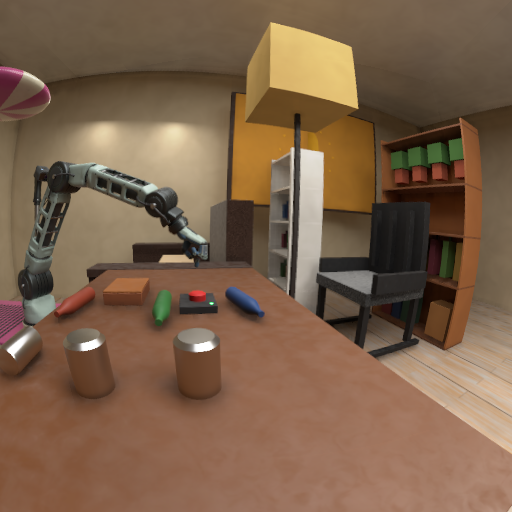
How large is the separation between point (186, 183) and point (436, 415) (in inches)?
130.50

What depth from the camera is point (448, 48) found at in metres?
1.600

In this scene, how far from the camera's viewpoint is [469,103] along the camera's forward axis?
2546 millimetres

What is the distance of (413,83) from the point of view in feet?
8.498

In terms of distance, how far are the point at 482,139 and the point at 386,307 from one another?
3355 mm

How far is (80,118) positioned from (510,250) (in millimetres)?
6481

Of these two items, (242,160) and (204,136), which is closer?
(242,160)

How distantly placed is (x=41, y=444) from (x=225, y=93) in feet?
12.548

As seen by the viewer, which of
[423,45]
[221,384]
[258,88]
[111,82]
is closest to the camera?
[221,384]

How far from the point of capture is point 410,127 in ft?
13.106

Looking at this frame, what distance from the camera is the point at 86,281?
2.941 meters

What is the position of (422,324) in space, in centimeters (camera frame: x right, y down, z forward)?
(187.0, 76.9, 239.2)

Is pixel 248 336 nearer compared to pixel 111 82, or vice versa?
pixel 248 336

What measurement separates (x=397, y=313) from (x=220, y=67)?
3.848 m

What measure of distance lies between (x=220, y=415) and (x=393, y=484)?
0.246 meters

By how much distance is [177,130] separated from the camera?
2.990 m

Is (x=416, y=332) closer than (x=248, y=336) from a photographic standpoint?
No

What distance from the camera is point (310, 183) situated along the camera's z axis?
2458mm

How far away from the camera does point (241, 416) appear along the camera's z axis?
0.312 m

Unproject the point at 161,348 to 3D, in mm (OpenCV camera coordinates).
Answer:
(-199, 194, 491)

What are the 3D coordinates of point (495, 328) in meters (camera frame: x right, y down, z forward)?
(2.874, 0.870, 2.035)

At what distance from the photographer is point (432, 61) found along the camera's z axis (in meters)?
1.953

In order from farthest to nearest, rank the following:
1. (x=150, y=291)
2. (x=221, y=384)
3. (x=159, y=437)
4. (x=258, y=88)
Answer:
1. (x=258, y=88)
2. (x=150, y=291)
3. (x=221, y=384)
4. (x=159, y=437)
